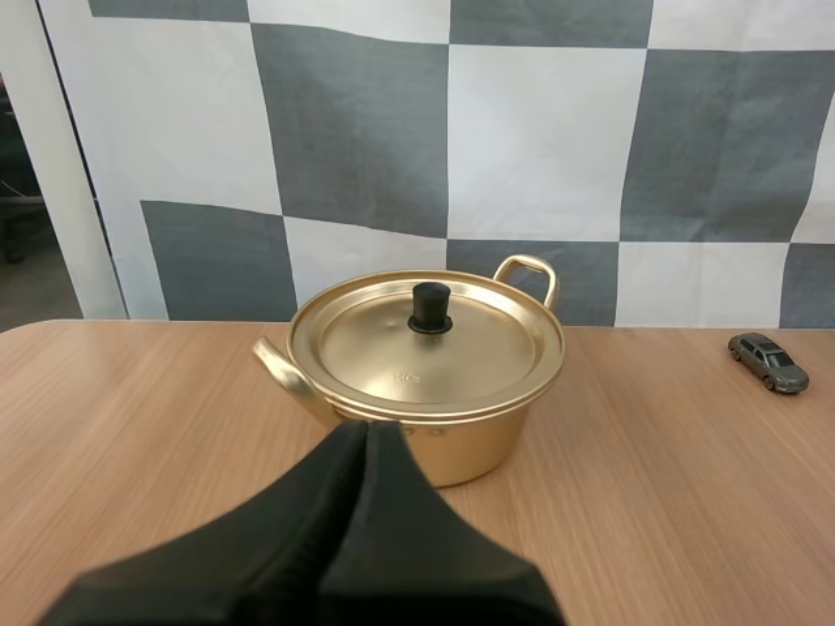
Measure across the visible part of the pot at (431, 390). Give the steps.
Physical size ≈ 14.9 cm
Endpoints: (291, 395), (562, 361)
Size in the image = √((562 - 291)² + (395 - 361)²) = 273 px
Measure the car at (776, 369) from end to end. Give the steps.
Physical size ≈ 6.1 cm
Endpoints: (739, 335), (800, 391)
Size in the image = √((800 - 739)² + (391 - 335)²) = 83 px
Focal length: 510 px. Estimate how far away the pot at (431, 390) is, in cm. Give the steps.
Distance from the camera = focal length × physical size / size in the image = 510 × 14.9 / 273 = 27.8 cm
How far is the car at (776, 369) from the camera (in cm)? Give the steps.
Distance from the camera = focal length × physical size / size in the image = 510 × 6.1 / 83 = 37.5 cm
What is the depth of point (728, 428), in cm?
34.5
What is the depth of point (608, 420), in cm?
35.3
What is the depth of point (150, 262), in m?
0.512
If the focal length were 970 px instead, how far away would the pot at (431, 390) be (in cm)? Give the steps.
Distance from the camera = focal length × physical size / size in the image = 970 × 14.9 / 273 = 52.9 cm
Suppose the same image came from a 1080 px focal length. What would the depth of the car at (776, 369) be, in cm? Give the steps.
Distance from the camera = focal length × physical size / size in the image = 1080 × 6.1 / 83 = 79.4 cm
